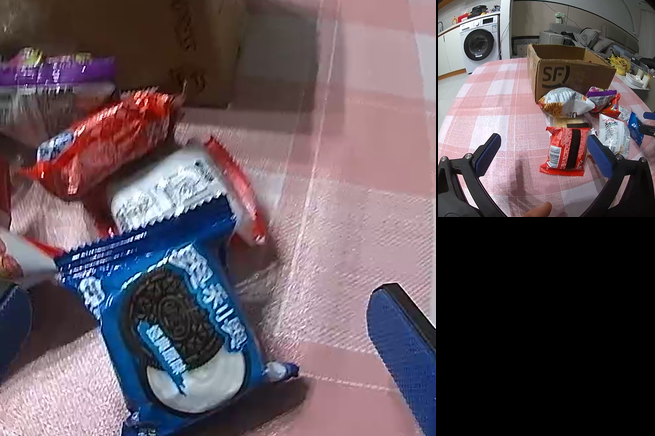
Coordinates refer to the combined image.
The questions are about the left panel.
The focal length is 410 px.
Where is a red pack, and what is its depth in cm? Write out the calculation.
Position in the image: (108, 139)
Endpoints: (41, 186), (175, 101)
Size in pixels = sqrt((175 - 41)**2 + (186 - 101)**2) = 159 px
Physical size ~ 7.9 cm
Depth = focal length * physical size / size in pixels = 410 * 7.9 / 159 = 20.4 cm
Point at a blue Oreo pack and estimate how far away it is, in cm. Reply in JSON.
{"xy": [180, 325], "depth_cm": 14.6}
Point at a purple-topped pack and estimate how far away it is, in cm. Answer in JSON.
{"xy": [33, 85], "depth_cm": 20.5}
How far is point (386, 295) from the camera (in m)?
0.10
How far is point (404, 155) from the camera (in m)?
0.23
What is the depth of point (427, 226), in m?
0.20
